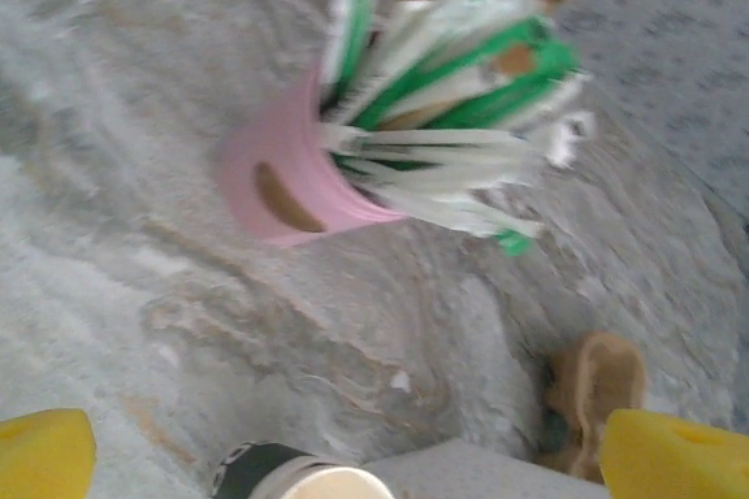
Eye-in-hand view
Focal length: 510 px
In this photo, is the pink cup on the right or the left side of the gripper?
left
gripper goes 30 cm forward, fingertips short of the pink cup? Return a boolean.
false
